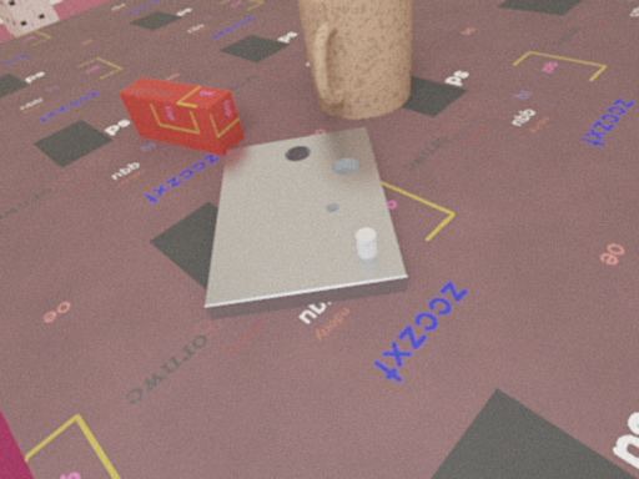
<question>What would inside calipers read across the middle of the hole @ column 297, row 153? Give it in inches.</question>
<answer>0.8</answer>
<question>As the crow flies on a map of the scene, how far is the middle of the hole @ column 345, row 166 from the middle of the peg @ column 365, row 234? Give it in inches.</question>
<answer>3.4</answer>
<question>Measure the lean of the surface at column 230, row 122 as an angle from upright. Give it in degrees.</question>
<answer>0</answer>
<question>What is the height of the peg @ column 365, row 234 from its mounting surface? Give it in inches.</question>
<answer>0.6</answer>
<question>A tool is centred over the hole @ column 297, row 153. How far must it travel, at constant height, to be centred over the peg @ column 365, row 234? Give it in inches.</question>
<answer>4.7</answer>
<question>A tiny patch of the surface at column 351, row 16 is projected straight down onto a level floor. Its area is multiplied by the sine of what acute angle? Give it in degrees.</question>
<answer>0</answer>
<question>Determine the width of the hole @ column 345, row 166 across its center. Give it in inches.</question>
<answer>0.8</answer>
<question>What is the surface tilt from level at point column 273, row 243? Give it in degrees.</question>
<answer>0</answer>
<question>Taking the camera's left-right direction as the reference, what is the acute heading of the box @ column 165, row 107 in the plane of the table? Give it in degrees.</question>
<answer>30</answer>
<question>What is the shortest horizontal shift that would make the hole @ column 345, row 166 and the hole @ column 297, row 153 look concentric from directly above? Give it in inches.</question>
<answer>1.7</answer>
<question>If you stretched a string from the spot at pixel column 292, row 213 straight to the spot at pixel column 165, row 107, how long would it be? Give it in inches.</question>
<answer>6.5</answer>
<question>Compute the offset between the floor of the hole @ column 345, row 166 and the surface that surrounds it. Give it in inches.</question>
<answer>0.3</answer>
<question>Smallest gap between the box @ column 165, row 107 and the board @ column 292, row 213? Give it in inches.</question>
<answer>0.5</answer>
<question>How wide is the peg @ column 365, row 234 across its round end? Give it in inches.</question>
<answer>0.4</answer>
